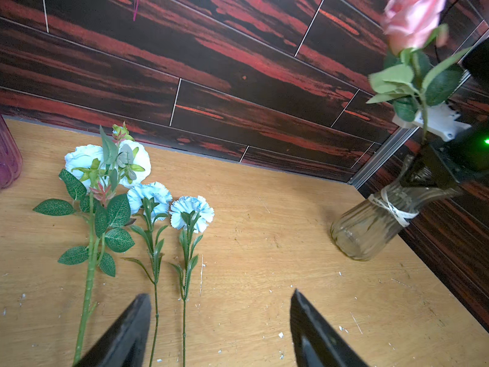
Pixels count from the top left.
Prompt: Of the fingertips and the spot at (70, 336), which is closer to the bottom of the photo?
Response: the spot at (70, 336)

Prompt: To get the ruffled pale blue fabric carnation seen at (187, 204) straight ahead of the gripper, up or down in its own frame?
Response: down

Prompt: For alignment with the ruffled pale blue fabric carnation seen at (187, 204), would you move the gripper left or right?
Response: left

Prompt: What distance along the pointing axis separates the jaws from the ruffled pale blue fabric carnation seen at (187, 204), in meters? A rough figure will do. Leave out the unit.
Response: 0.22

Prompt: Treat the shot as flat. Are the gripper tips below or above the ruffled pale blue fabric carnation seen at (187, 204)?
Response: below

